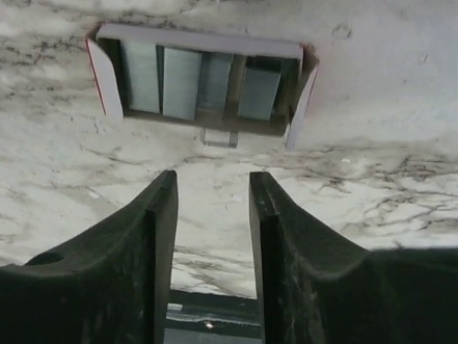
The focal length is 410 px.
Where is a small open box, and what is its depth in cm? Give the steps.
Pixel: (199, 40)
Edge pixels: (95, 76), (309, 97)
Apparent size = sqrt((309 - 95)**2 + (97 - 76)**2) = 215 px
Real size ~ 7.3 cm
Depth = focal length * real size / apparent size = 410 * 7.3 / 215 = 13.9 cm
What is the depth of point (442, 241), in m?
0.226
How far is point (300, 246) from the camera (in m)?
0.079
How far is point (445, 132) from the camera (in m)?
0.158
